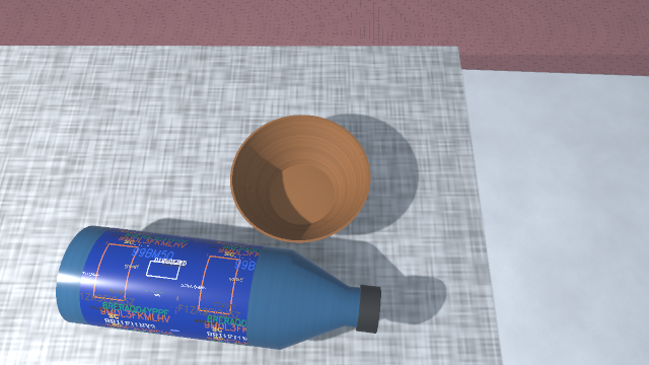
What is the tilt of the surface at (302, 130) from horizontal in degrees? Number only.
58

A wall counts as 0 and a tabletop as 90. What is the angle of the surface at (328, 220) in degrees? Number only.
37

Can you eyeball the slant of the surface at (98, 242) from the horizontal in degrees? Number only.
28

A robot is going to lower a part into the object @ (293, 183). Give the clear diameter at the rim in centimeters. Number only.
9.8

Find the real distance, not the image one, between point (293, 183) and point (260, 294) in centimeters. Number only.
11.8

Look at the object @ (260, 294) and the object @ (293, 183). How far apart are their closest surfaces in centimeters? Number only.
0.5

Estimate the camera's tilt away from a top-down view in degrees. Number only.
24

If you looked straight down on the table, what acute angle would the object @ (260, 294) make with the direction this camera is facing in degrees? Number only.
83

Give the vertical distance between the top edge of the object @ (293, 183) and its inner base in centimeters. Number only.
3.6

